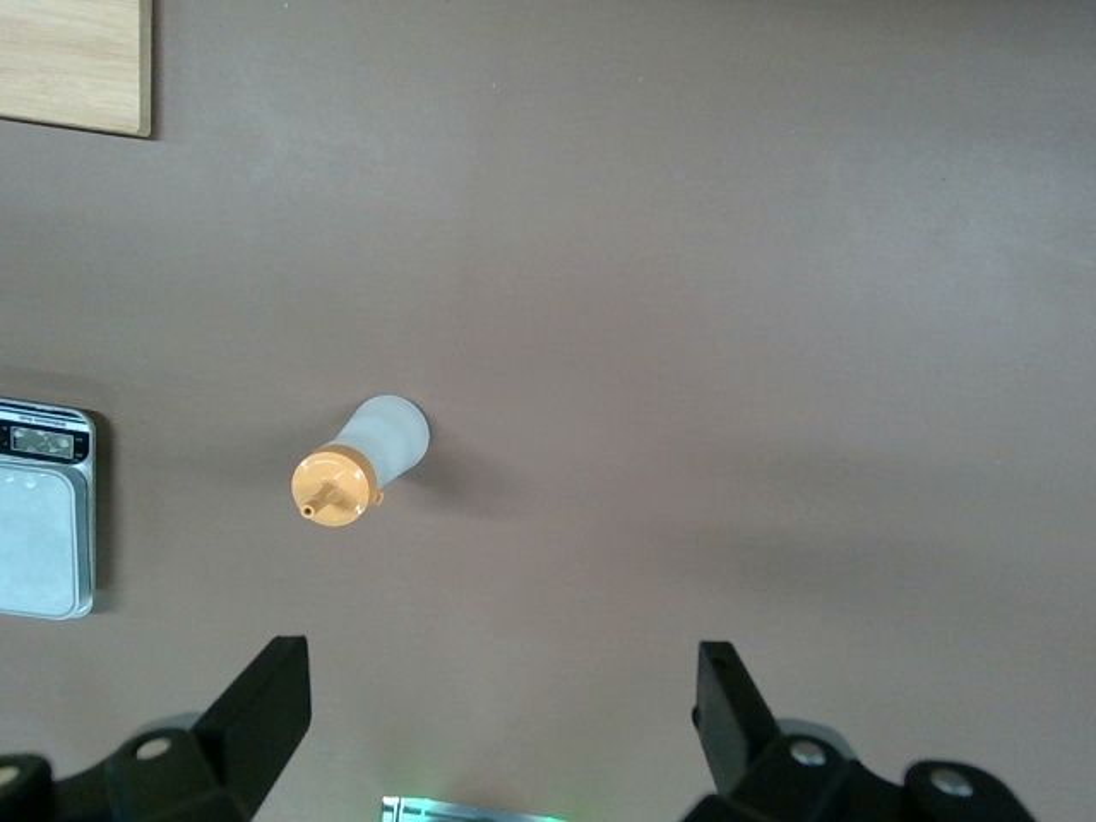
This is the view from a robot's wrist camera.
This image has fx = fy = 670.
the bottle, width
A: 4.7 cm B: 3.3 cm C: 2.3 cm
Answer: A
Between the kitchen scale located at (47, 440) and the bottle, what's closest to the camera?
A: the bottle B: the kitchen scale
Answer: A
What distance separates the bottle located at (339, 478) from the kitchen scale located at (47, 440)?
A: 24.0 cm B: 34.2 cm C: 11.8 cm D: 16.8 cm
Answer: B
